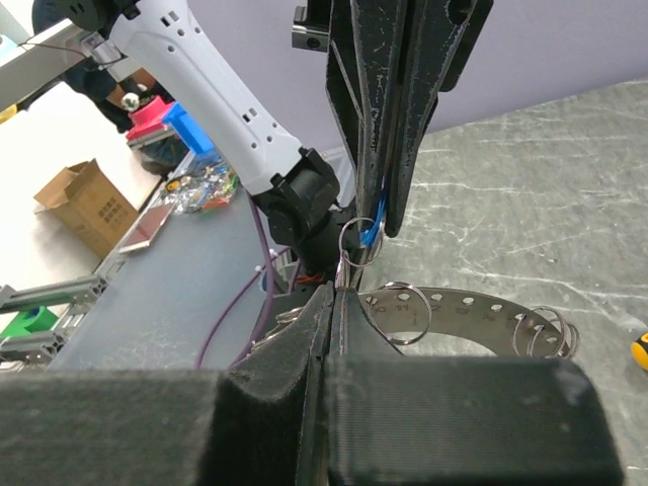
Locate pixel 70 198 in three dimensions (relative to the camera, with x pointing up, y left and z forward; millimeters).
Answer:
(239, 1372, 2474)

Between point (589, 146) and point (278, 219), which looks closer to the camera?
point (278, 219)

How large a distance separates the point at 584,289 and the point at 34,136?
3.038m

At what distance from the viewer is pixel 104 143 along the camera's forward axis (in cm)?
299.8

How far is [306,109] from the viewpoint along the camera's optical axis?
756 mm

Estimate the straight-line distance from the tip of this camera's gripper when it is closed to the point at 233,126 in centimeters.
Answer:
32.1

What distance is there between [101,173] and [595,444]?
117.85 inches

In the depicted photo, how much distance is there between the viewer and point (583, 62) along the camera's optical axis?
58.3cm

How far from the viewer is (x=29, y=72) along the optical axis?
29.93 inches

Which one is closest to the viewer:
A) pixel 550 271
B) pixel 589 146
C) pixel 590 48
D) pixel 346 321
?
pixel 346 321

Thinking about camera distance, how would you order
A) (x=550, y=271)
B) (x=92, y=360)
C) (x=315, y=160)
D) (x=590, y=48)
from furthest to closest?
(x=92, y=360) > (x=590, y=48) > (x=315, y=160) > (x=550, y=271)

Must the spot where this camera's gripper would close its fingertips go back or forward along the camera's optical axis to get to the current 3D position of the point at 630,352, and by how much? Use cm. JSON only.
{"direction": "forward", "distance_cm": 17.3}

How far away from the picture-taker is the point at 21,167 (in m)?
2.555

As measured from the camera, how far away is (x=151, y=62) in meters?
0.399

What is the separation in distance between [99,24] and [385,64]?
1.108ft

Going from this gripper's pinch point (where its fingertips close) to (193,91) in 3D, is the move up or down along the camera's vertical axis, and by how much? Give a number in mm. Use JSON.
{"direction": "up", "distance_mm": 157}

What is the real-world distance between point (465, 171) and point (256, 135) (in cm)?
29.5

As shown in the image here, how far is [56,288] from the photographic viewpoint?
2.746 feet

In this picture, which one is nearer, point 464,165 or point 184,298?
point 464,165

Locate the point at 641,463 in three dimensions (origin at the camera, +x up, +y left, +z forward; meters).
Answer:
(-0.145, -0.208, 0.271)

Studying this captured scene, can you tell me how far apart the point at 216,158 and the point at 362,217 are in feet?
3.006

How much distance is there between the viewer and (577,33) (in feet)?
1.845

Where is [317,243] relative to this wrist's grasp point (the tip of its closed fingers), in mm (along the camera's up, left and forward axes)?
(17, 12, 362)

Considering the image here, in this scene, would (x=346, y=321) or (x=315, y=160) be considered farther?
(x=315, y=160)

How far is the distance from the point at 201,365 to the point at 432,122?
50.1 centimetres

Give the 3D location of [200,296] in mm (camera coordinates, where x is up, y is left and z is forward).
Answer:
(-76, 175, 644)

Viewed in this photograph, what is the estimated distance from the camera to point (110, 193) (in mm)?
2707
